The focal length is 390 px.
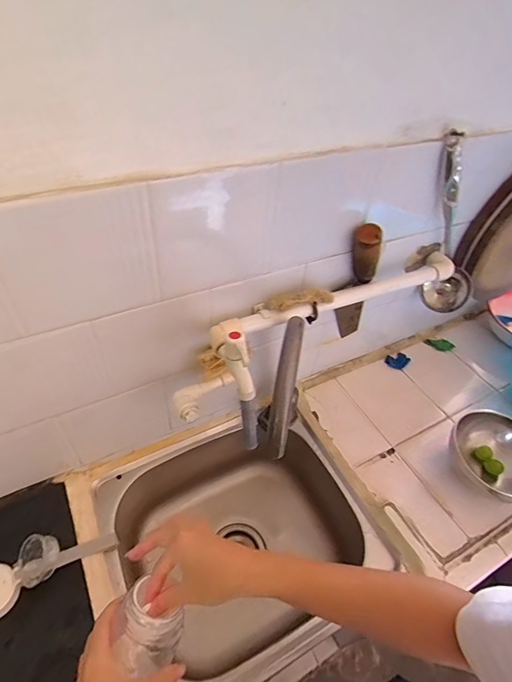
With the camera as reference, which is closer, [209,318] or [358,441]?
[209,318]

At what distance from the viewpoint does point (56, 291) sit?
41.8 centimetres

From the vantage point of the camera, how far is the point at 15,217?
13.84 inches

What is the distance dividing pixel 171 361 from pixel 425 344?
63.4cm

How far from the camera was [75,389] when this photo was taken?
0.538 meters

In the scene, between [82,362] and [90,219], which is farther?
[82,362]

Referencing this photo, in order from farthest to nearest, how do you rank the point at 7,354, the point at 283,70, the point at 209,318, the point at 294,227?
the point at 294,227 > the point at 209,318 > the point at 7,354 > the point at 283,70

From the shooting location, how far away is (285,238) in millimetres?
615

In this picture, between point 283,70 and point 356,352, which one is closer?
point 283,70

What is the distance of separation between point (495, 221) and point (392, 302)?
0.742 feet

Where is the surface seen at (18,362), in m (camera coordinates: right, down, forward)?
(-0.279, 0.026, 0.458)

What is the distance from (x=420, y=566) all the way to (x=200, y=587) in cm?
39.7

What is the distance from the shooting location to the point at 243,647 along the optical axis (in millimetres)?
648

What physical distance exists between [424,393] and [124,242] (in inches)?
26.78

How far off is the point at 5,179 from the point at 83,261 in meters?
0.102

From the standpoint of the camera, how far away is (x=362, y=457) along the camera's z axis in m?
0.712

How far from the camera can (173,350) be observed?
0.568 metres

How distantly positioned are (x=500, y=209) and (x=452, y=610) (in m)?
0.605

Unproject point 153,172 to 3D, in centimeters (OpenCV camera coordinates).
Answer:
(-10.0, -16.5, 38.2)

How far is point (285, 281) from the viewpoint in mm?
581

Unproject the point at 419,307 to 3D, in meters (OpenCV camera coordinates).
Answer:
(0.332, -0.069, 0.790)

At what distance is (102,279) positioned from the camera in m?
0.434

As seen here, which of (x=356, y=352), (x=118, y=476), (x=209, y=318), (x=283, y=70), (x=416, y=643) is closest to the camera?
(x=416, y=643)
